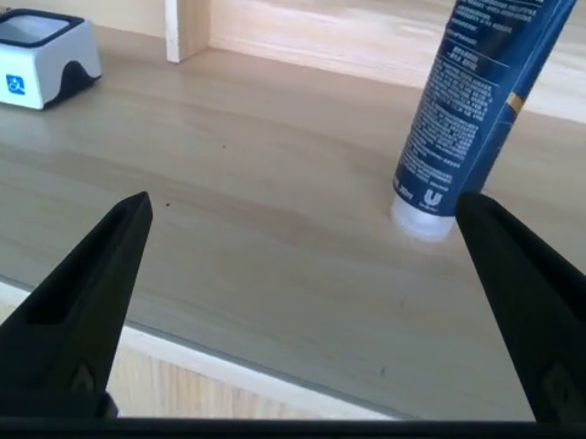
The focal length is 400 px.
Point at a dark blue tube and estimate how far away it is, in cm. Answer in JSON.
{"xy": [475, 99], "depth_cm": 21.2}
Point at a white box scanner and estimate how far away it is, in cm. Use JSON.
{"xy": [18, 55], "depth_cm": 35.8}
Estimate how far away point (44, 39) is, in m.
0.381
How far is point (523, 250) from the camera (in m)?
0.093
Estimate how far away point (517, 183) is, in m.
0.370
